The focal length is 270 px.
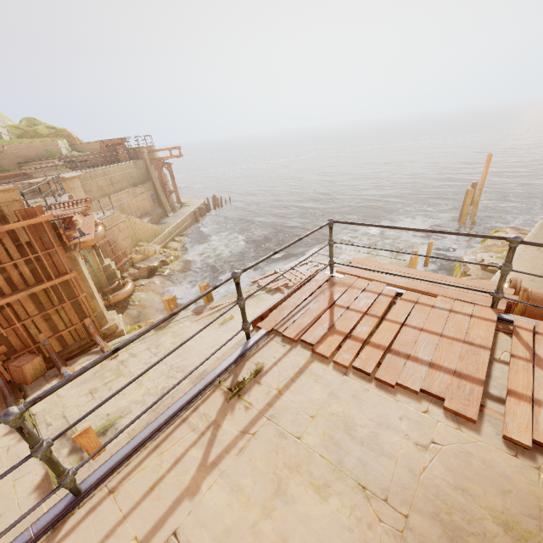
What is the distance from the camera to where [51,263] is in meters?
8.44

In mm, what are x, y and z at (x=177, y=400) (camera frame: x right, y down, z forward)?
(-951, 1304, 2754)

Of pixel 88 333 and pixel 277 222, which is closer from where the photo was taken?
pixel 88 333

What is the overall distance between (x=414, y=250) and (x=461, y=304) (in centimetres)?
1207

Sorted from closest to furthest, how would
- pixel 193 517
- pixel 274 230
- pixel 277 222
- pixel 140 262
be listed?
pixel 193 517, pixel 140 262, pixel 274 230, pixel 277 222

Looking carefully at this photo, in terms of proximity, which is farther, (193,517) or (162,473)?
(162,473)

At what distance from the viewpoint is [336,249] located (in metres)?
20.6

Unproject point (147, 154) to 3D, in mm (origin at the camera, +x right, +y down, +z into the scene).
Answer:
(-12547, -11776, 27406)

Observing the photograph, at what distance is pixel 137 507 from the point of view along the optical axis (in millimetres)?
2008

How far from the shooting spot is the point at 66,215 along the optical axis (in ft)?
28.7

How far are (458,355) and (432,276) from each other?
168cm

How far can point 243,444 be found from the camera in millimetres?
2330

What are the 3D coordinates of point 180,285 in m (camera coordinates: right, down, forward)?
(-6.30, 0.97, 18.77)

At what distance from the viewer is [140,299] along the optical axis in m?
16.8

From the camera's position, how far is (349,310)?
369cm

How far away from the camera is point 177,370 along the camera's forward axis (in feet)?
28.1

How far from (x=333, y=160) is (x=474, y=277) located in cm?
6873

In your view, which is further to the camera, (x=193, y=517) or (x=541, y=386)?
(x=541, y=386)

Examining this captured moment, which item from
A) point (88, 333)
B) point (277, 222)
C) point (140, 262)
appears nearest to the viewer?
point (88, 333)

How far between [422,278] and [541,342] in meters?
1.55

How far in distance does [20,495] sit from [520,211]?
119 feet

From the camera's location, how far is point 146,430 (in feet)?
8.18

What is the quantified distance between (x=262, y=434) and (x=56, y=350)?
9814 millimetres
